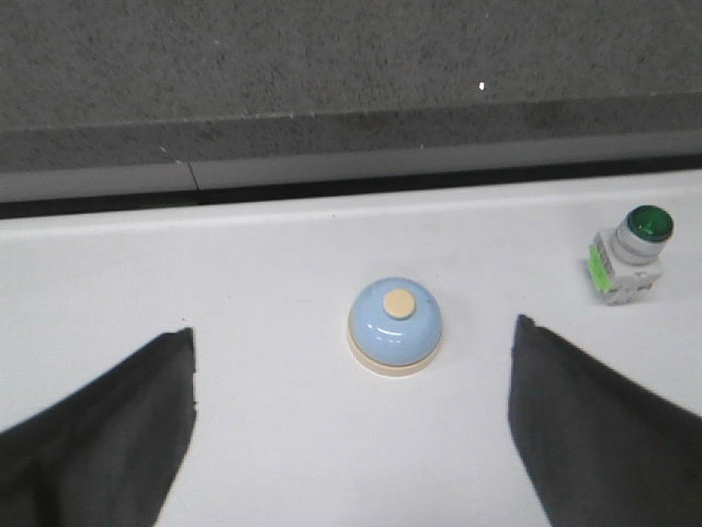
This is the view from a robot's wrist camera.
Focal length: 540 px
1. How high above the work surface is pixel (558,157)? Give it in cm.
1.9 cm
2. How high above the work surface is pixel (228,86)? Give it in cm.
9.6 cm
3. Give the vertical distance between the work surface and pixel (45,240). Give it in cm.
0.0 cm
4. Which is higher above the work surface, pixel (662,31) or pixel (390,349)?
pixel (662,31)
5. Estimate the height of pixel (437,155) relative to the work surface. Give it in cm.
3.7 cm
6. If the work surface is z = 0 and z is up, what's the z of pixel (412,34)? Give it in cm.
9.5 cm
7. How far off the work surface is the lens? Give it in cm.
34.0 cm
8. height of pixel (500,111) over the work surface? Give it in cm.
9.0 cm
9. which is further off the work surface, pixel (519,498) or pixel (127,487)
pixel (127,487)
